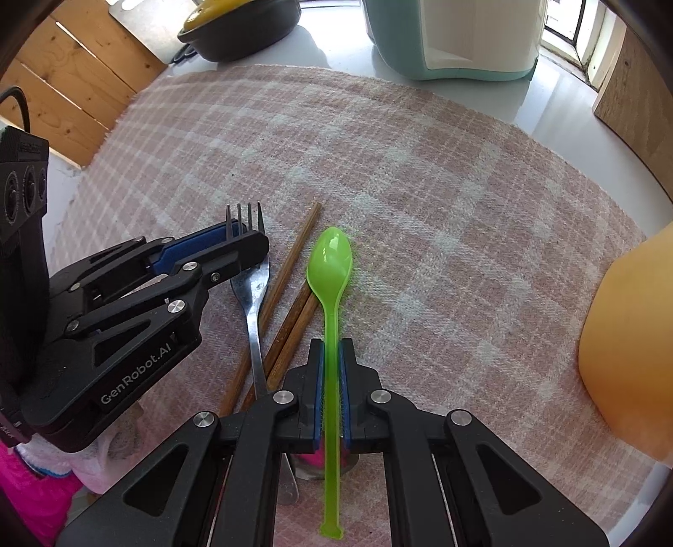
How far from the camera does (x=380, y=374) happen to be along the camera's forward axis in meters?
0.12

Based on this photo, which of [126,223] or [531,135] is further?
[126,223]

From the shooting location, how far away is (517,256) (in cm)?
11.2

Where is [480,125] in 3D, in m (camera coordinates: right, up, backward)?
(0.100, 0.103, -0.129)

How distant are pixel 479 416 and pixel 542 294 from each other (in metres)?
0.07

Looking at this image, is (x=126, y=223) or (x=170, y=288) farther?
(x=126, y=223)

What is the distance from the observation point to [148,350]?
2.62 inches

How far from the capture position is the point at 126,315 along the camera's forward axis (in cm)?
7.5

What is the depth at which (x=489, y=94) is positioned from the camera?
0.13 metres

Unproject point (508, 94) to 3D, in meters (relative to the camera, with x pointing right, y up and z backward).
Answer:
(0.143, 0.150, -0.131)

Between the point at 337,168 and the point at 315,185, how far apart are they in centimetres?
1.8

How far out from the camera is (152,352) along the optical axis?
6.8 centimetres

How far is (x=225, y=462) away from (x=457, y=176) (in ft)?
0.56

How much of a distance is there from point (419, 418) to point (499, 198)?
123mm

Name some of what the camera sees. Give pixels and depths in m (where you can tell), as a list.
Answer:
- appliance (458, 38)
- brown chopsticks (290, 325): 0.133 m

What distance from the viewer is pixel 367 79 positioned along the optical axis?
0.16m

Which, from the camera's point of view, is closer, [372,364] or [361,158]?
[372,364]

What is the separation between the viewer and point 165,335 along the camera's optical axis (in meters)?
0.07
